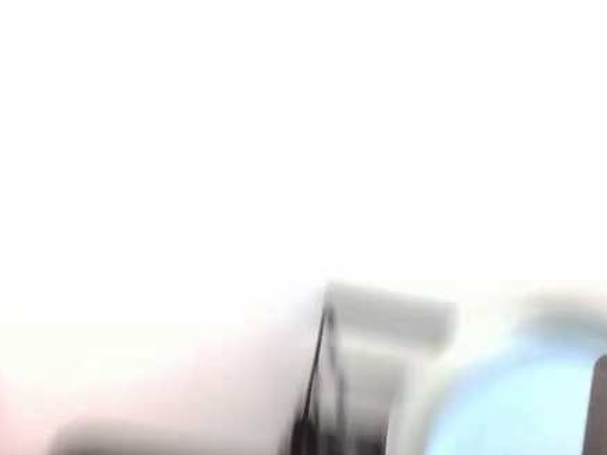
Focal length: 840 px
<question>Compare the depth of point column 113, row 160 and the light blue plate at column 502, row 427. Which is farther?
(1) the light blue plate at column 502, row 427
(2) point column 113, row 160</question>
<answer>2</answer>
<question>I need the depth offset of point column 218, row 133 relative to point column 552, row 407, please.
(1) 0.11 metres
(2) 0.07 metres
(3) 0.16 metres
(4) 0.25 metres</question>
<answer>1</answer>
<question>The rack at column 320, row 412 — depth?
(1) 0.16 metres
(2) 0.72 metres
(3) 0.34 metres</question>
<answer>2</answer>
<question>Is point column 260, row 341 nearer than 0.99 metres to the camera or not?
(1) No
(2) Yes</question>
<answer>2</answer>
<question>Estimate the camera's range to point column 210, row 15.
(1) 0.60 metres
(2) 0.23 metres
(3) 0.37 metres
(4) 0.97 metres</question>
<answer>1</answer>
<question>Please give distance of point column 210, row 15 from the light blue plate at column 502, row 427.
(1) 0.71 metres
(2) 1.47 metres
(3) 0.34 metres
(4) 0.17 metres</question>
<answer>3</answer>
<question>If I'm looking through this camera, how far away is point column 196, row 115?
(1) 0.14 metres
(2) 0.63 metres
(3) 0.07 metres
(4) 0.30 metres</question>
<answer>2</answer>
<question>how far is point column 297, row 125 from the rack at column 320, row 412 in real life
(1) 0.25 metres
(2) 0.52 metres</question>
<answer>1</answer>
